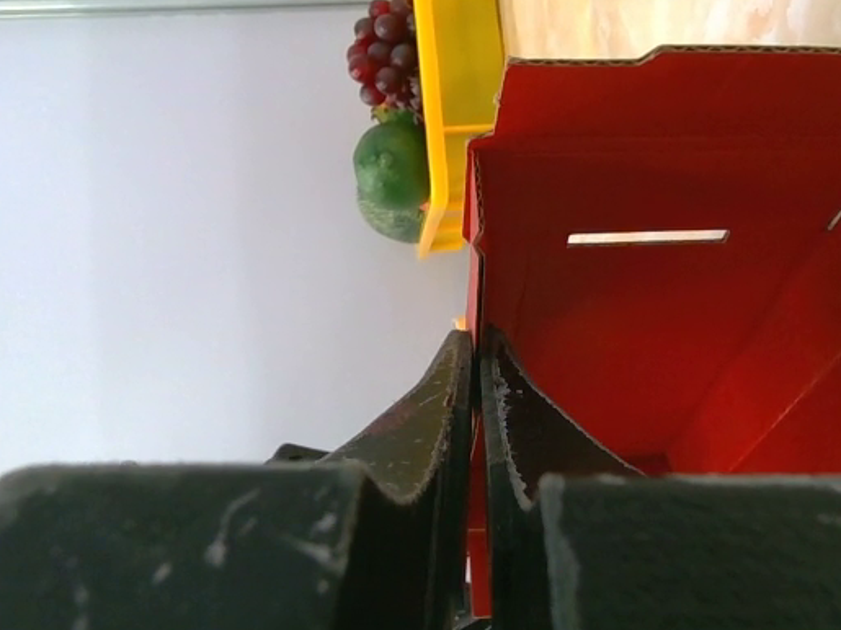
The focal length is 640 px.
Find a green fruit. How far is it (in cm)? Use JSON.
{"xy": [391, 164], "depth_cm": 43.8}
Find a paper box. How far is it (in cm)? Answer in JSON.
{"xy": [714, 346], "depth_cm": 17.5}
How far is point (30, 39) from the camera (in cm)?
76.3
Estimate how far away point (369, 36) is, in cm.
48.4
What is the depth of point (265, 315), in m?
0.782
